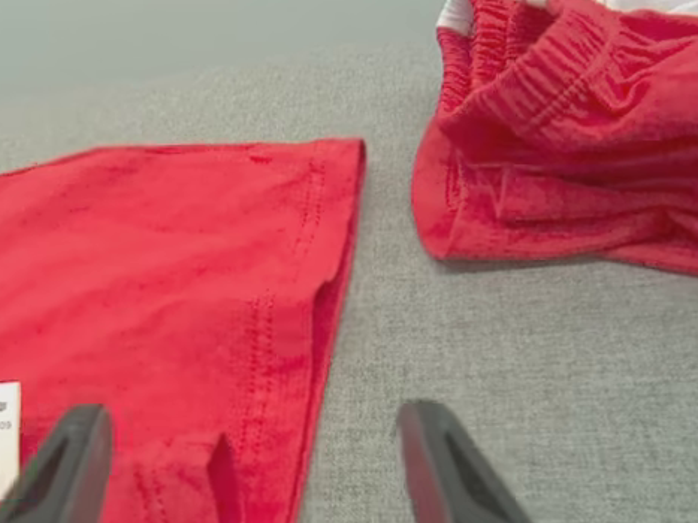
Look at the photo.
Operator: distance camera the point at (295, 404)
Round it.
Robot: approx. 7 in
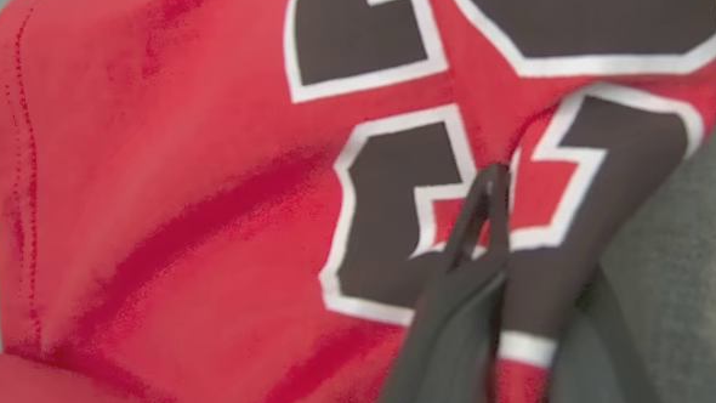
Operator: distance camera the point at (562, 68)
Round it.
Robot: approx. 3 in
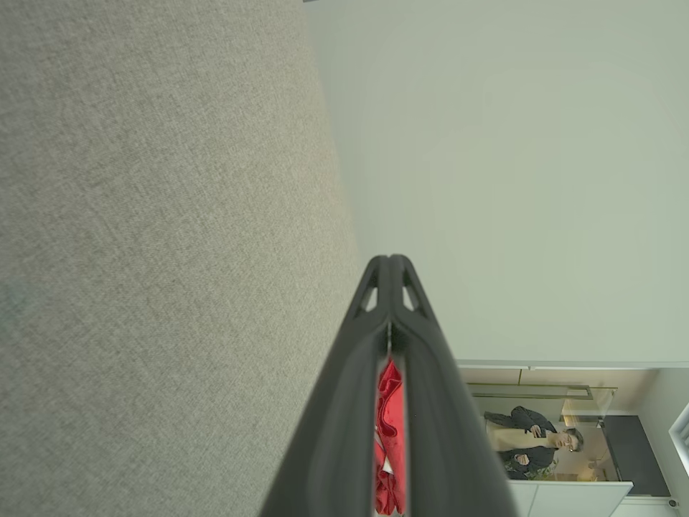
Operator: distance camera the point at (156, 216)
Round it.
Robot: approx. 6 in
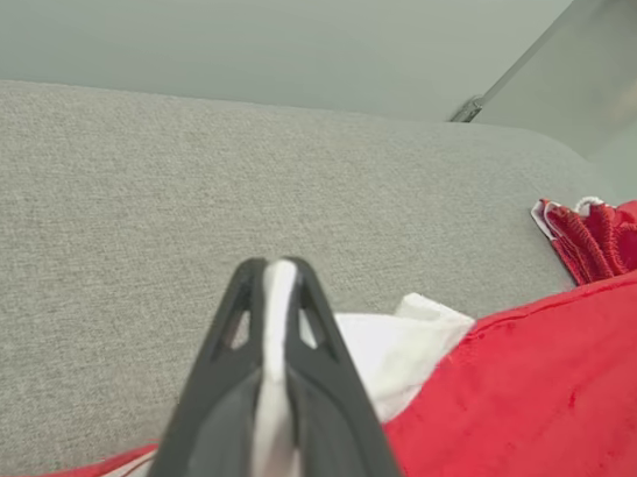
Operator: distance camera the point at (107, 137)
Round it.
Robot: approx. 11 in
